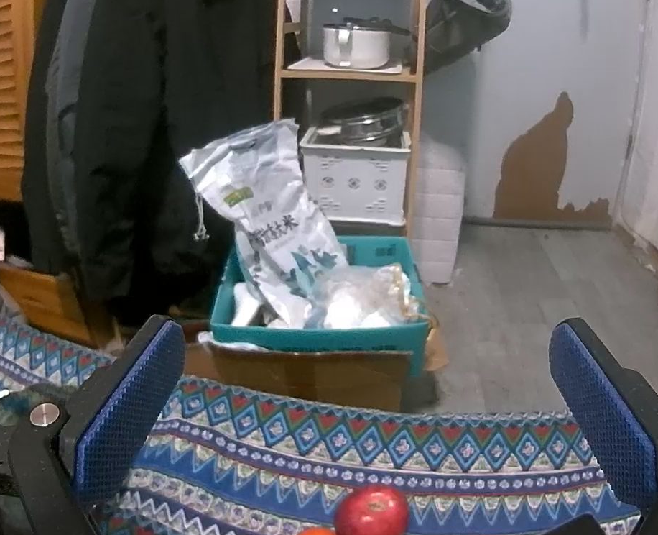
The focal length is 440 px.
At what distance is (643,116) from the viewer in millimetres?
1395

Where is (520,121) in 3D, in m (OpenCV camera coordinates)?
(0.743, -0.554, 1.540)

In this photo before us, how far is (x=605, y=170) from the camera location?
5.192 feet

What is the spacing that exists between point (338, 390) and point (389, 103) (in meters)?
0.648

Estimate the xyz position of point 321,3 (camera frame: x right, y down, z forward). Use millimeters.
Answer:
(-31, -679, 1007)

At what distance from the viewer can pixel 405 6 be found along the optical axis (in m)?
0.982

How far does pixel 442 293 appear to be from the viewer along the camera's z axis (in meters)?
1.375

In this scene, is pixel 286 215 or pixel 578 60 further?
pixel 578 60

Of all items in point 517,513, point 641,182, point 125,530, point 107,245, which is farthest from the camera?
point 641,182

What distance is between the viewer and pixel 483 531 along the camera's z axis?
38.3 centimetres

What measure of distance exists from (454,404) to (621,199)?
1.316 m

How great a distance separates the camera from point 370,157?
2.803 feet

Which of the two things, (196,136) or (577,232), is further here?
(577,232)

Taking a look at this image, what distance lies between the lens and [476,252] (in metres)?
1.586

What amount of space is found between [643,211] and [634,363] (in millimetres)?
828

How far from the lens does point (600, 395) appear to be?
0.262ft

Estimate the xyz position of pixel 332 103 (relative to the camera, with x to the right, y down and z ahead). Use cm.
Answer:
(0.5, -43.3, 112.7)

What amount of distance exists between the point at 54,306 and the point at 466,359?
1102 millimetres

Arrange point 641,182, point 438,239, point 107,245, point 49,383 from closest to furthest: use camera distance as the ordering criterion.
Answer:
point 49,383, point 107,245, point 438,239, point 641,182

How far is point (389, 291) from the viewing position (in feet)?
2.362

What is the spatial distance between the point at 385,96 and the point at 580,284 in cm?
94.0

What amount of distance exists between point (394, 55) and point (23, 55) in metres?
0.840
